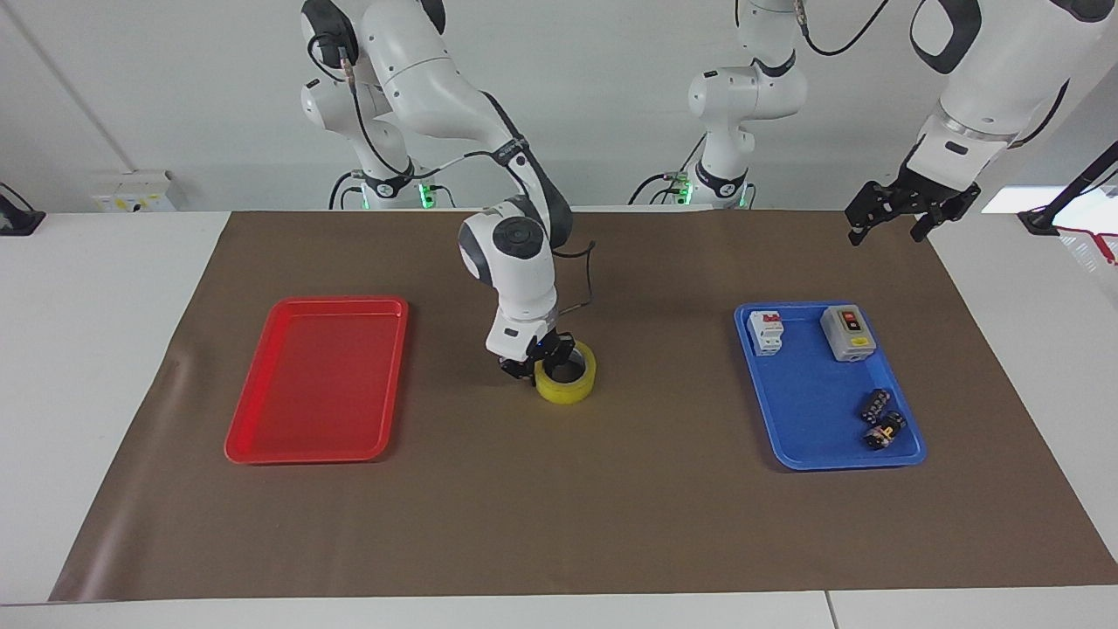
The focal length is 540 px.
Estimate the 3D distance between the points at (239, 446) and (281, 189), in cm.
134.3
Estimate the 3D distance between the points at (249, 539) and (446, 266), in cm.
60.1
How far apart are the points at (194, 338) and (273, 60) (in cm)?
95.9
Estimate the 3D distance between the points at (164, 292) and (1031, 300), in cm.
179.9
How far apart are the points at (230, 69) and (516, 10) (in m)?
0.862
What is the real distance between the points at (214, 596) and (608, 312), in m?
0.787
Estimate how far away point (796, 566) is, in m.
0.806
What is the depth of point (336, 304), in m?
1.053
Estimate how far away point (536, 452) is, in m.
0.905
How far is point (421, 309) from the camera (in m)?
1.073
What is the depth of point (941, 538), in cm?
83.9
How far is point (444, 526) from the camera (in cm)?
83.4
